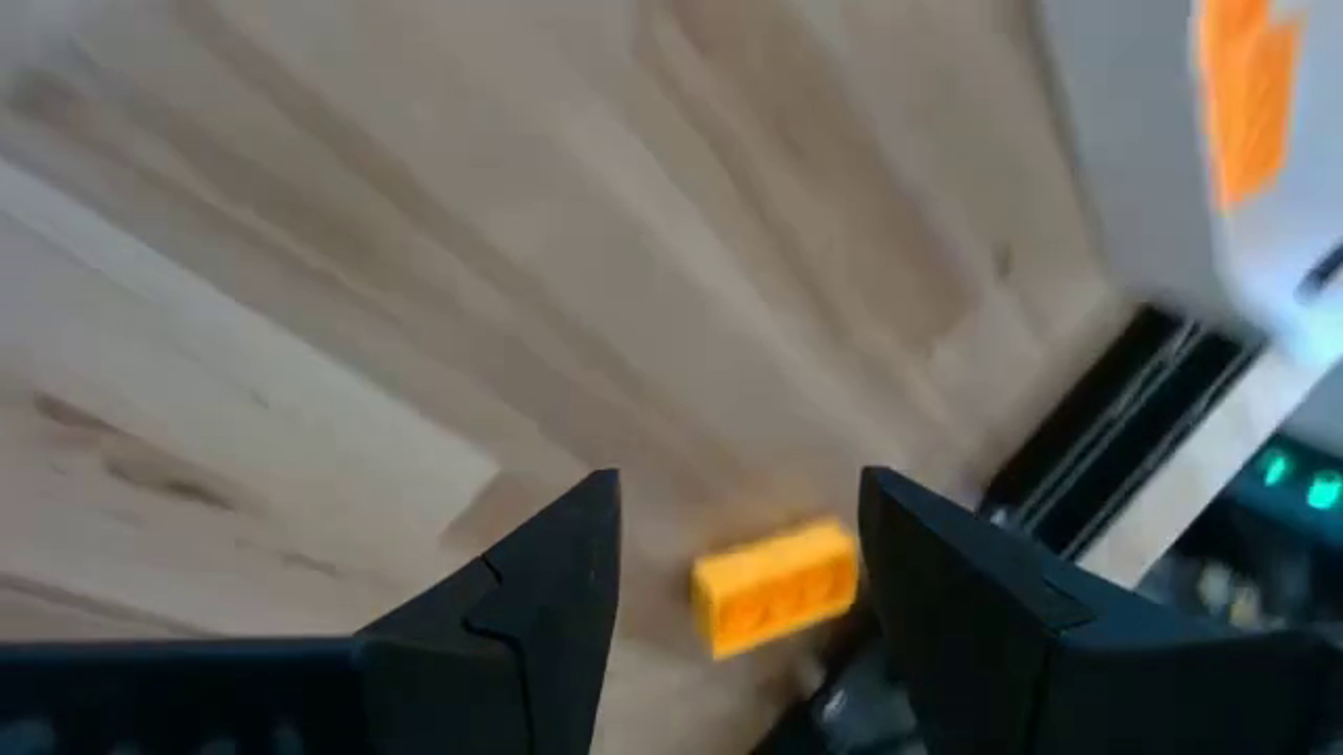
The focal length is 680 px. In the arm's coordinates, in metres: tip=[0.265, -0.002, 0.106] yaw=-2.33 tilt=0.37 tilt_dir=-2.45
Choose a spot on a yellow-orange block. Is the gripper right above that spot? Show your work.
Yellow-orange block: at (777, 586)
Going straight down, the gripper lands at: (580, 297)
Error right in the image ≈ 0.067 m
Error up in the image ≈ -0.117 m
Image right, in the arm's axes = (cos(yaw), sin(yaw)) = (cos(-2.33), sin(-2.33)) = (-0.688, -0.725)
Image up, in the arm's axes = (-sin(yaw), cos(yaw)) = (0.725, -0.688)
Move = error right × image right + error up × image up = 0.067 × (-0.688, -0.725) + (-0.117) × (0.725, -0.688) = (-0.131, 0.032) m
Goal = tip + move = (0.265, -0.002) + (-0.131, 0.032) = (0.134, 0.030) m
Length of the move = √((-0.131)² + 0.032²) = 0.135 m
Lined up (within 0.02 m)? 0.135 ≥ 0.02, so no
